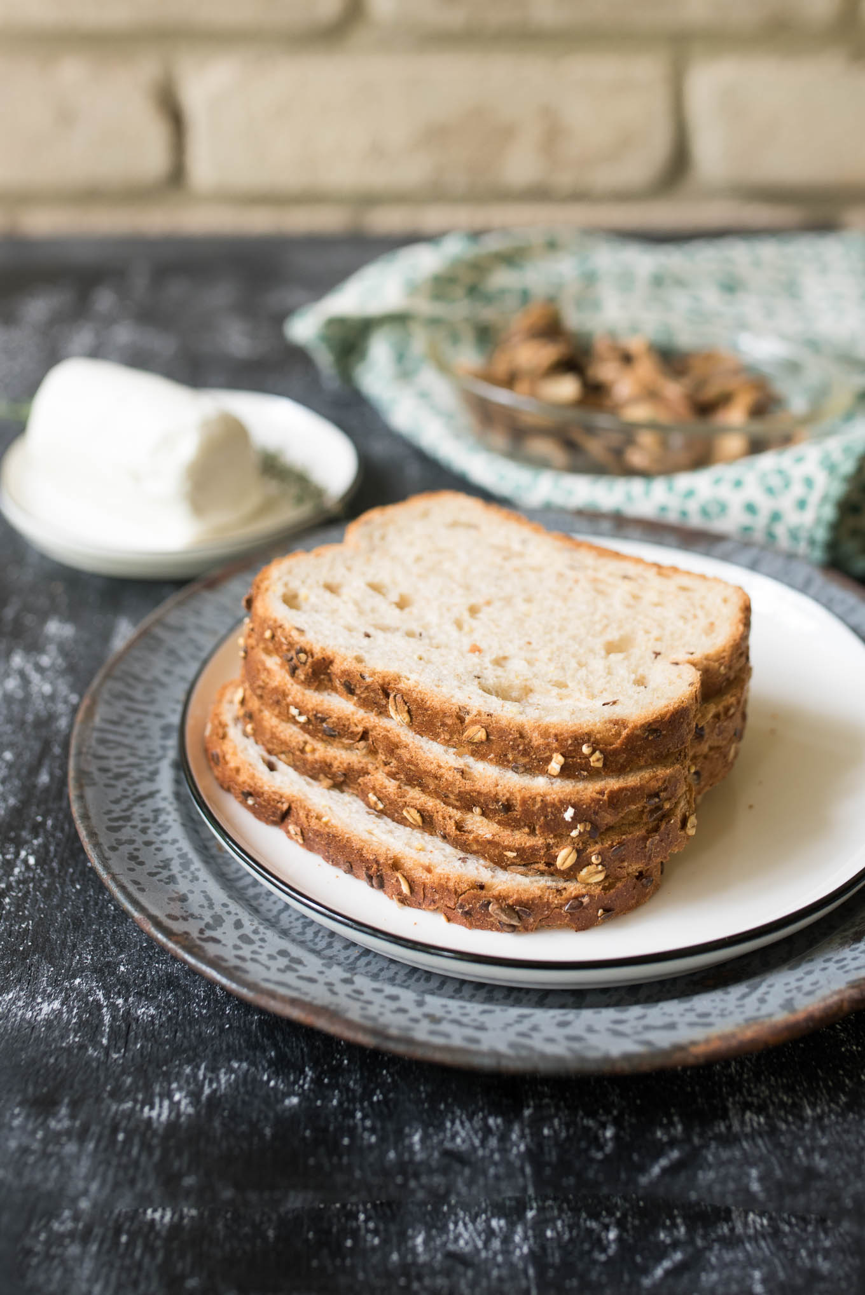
true width of the stack of bread slice at pixel (x=486, y=714):
0.123 metres
the glass bowl size along longest axis:
0.127 metres
greater camera distance (the stack of bread slice at pixel (x=486, y=714), the glass bowl):
the glass bowl
depth at the multigrain bread slice at pixel (x=505, y=636):
0.425 metres
